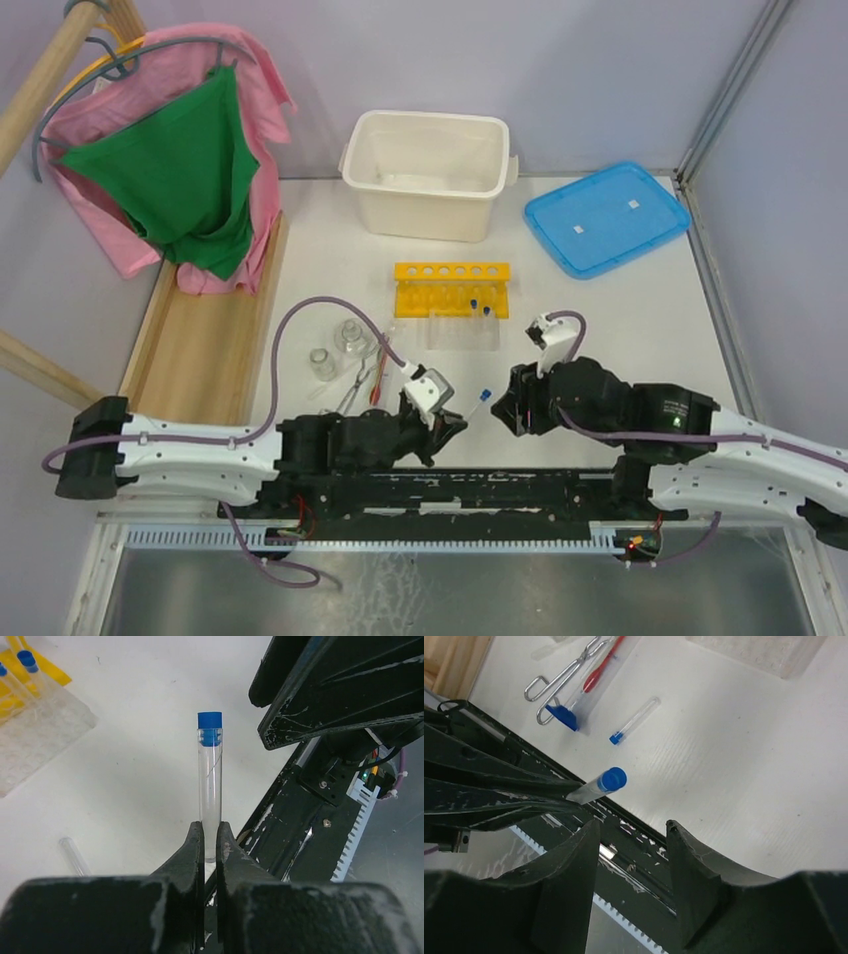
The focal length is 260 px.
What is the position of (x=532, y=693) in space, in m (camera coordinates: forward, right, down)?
(0.426, -0.172, -0.169)

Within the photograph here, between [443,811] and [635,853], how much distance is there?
0.245 metres

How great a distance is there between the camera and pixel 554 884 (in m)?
0.066

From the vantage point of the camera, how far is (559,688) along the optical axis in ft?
1.319

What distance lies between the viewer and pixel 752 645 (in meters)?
0.300

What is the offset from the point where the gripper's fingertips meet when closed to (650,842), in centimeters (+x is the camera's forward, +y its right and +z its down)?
(19.5, 2.1, 4.5)

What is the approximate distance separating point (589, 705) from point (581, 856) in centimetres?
33.1

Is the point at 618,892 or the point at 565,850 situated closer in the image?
the point at 565,850

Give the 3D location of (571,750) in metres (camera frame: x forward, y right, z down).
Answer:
(0.395, -0.099, -0.070)

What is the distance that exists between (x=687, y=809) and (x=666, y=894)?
0.368 feet

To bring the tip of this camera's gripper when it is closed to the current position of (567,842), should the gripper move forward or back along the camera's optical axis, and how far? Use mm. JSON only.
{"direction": "back", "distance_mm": 42}

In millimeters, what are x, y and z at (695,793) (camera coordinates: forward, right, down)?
(325, 74, -3)

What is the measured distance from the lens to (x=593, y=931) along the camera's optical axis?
0.372 m

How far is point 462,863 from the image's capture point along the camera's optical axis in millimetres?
478

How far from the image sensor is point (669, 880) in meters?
0.333

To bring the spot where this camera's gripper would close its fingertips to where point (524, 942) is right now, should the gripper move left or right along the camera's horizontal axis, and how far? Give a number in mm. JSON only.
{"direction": "left", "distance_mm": 22}

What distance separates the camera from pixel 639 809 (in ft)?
1.157

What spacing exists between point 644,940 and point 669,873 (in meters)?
0.097

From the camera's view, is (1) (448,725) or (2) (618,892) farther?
(1) (448,725)

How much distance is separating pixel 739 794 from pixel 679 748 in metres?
0.093

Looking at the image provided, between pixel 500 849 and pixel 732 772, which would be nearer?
pixel 732 772

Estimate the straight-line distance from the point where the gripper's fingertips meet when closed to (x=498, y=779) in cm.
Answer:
9.3

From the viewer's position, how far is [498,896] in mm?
44

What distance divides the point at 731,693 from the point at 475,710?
444 millimetres

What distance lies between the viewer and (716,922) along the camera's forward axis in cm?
6.2

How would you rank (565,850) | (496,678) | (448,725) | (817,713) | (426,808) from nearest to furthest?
(565,850) → (426,808) → (817,713) → (448,725) → (496,678)

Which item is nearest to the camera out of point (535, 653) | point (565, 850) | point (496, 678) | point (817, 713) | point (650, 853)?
point (565, 850)
